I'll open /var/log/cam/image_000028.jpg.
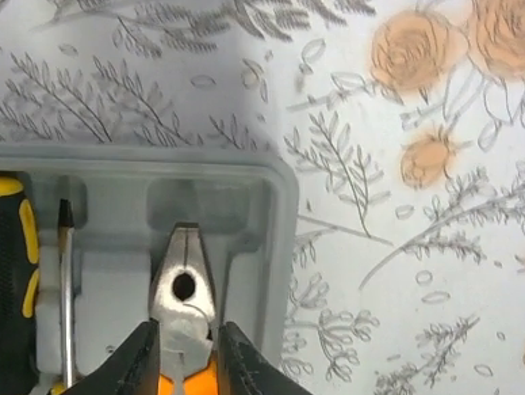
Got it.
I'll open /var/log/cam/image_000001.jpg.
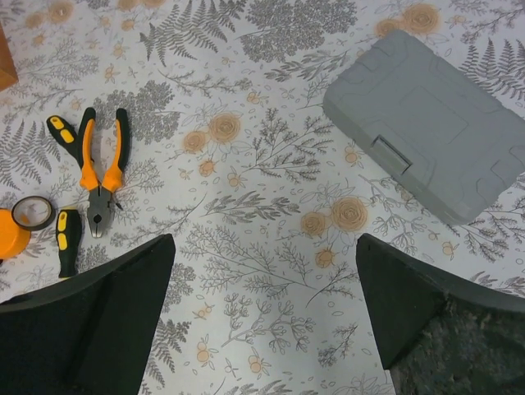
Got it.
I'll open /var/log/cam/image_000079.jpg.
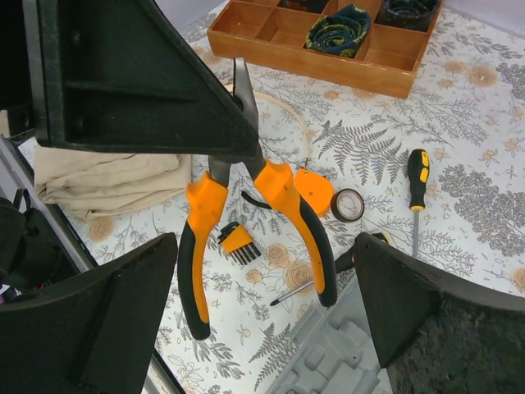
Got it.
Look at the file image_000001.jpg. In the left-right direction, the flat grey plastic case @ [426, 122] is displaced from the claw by 16.1 cm to the right.
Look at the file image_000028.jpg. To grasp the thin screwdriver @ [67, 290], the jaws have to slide left.
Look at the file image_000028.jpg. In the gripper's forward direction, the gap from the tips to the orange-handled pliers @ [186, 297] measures 4.1 cm.
